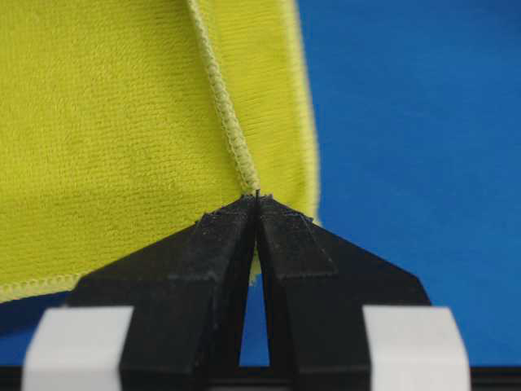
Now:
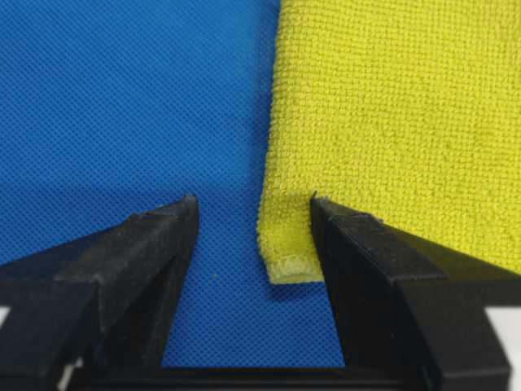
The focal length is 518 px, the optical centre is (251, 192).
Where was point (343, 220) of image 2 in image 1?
on the gripper
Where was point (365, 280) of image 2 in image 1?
on the gripper
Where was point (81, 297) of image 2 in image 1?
on the gripper
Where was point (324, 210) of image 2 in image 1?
on the gripper
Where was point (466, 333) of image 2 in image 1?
on the gripper
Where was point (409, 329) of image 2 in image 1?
on the gripper
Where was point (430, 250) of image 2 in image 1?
on the gripper
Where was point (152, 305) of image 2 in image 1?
on the gripper
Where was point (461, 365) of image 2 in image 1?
on the gripper
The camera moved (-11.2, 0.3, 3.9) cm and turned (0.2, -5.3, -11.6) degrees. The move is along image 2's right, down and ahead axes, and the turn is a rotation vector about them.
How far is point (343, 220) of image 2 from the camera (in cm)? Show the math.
In image 1: it moves with the camera, so can't triangulate
Depth by eye ≈ 13.5 cm
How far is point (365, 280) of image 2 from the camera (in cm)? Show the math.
In image 1: it moves with the camera, so can't triangulate
Depth by eye ≈ 10.9 cm
